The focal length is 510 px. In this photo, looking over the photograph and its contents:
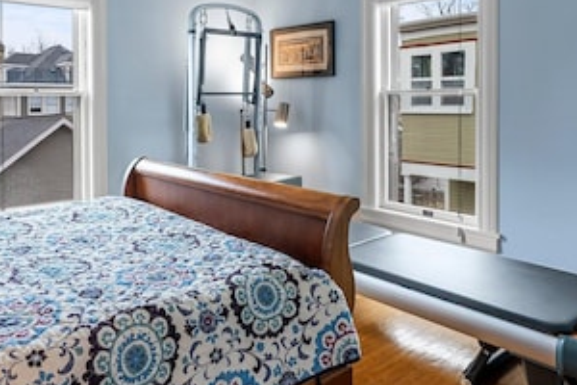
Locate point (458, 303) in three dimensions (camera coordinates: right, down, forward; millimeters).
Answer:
(662, 418, 2251)

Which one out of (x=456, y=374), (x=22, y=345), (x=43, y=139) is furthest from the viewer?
(x=43, y=139)

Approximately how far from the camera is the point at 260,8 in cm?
424

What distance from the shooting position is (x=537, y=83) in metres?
2.87

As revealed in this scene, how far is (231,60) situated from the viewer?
14.0ft

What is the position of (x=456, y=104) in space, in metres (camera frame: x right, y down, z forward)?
(1.04, -0.58, 3.33)

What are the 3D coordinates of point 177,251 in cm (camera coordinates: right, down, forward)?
(-41, 20, 187)

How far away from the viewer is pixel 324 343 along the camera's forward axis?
1802 mm

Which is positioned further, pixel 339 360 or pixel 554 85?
pixel 554 85

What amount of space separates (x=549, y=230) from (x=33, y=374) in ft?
8.80

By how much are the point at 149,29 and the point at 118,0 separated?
32 centimetres

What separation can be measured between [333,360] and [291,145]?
2572 millimetres

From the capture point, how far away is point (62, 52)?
3.24m

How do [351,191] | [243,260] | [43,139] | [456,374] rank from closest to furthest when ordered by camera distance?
[243,260] < [456,374] < [43,139] < [351,191]

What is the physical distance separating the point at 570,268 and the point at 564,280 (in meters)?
0.65

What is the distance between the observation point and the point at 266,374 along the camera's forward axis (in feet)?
5.33

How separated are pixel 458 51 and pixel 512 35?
15.3 inches

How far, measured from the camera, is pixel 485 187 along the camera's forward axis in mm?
3160

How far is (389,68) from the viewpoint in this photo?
3615 millimetres

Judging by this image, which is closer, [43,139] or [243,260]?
[243,260]

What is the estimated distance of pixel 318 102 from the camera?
156 inches

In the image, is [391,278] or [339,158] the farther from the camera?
[339,158]

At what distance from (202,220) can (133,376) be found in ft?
3.53
